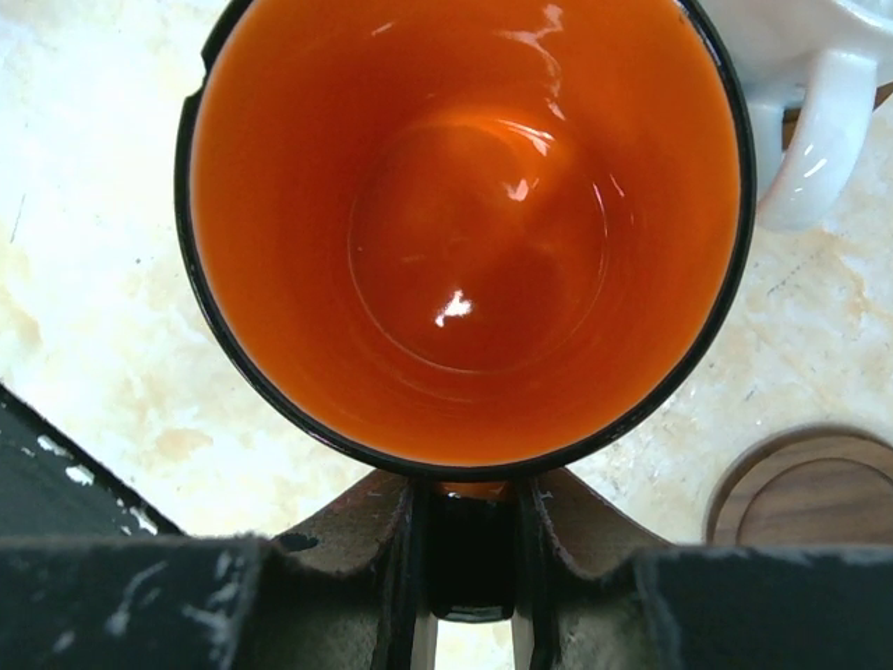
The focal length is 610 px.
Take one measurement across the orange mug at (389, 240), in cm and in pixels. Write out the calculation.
Actual size: about 8.7 cm
Edges: (180, 240), (748, 240)
Apparent size = 748 - 180 = 568 px
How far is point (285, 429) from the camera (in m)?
0.241
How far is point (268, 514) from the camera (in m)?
0.247
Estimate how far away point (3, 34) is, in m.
0.221
